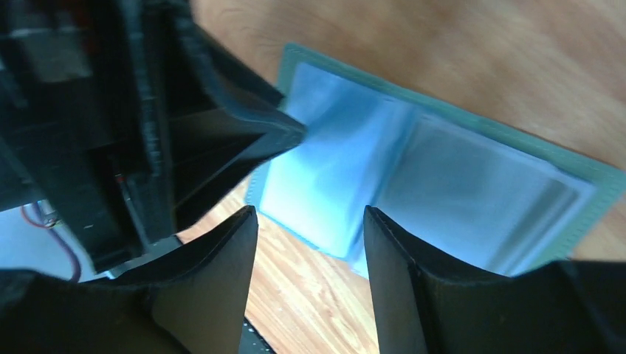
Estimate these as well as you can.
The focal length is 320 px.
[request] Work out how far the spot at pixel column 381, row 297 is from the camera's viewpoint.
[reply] 0.10 m
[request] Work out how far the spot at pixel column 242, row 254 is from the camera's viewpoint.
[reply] 0.11 m
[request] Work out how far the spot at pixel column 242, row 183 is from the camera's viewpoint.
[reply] 0.21 m
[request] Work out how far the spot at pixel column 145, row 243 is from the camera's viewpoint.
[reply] 0.11 m
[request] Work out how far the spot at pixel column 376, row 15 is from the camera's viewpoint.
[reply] 0.14 m
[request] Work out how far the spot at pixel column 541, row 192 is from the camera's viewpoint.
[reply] 0.13 m
